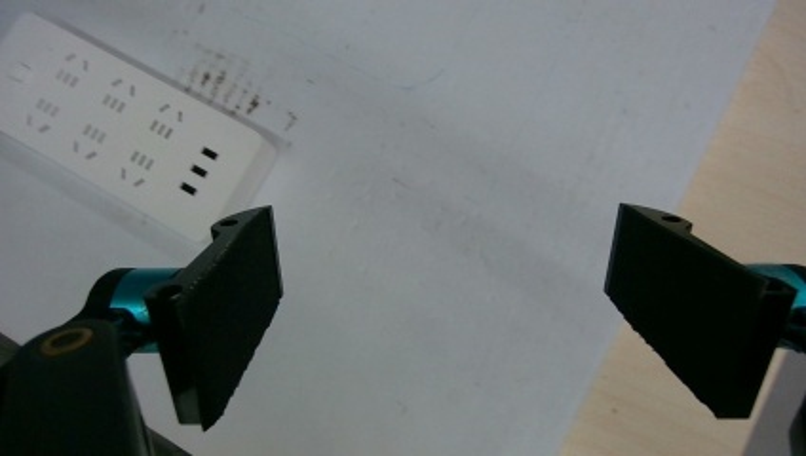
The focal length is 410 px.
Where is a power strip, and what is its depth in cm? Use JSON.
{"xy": [160, 149], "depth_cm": 28.4}
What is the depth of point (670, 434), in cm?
28.5
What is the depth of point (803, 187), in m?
0.297
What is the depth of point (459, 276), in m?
0.291
